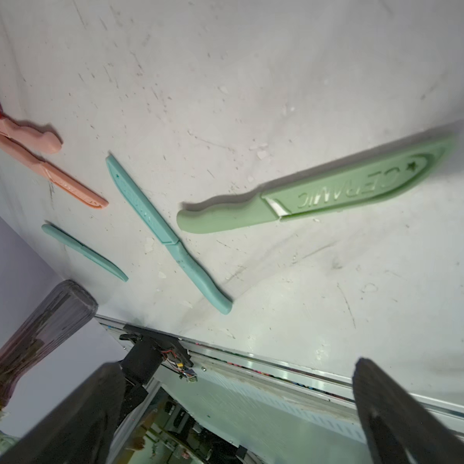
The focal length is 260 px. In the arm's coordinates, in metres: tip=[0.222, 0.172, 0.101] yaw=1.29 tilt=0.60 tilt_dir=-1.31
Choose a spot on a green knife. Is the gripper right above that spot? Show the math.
Green knife: at (308, 196)
Where the gripper would land: (313, 223)
Offset right in the picture ≈ -0.005 m
Offset up in the picture ≈ 0.019 m
Picture right, in the arm's axes = (cos(yaw), sin(yaw)) = (cos(1.29), sin(1.29)) = (0.277, 0.961)
Picture up, in the arm's axes = (-sin(yaw), cos(yaw)) = (-0.961, 0.277)
Move = offset right × picture right + offset up × picture up = -0.005 × (0.277, 0.961) + 0.019 × (-0.961, 0.277) = (-0.020, 0.000) m
Target = tip + move = (0.222, 0.172) + (-0.020, 0.000) = (0.202, 0.172) m
Distance to move = √((-0.020)² + 0.000²) = 0.02000 m
Lined up (within 0.02 m)? 0.02000 ≥ 0.02, so no
